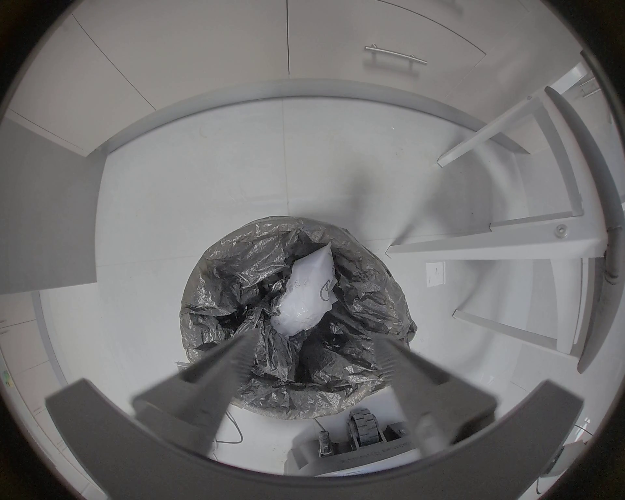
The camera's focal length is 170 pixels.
The point at (x=439, y=346) has a depth from the camera of 0.43 m.
The distance between the lens and the point at (x=443, y=357) is 0.43 m.
In camera coordinates, the point at (x=420, y=167) has a depth of 0.43 m.
The distance between the lens and the point at (x=170, y=304) is 0.37 m.
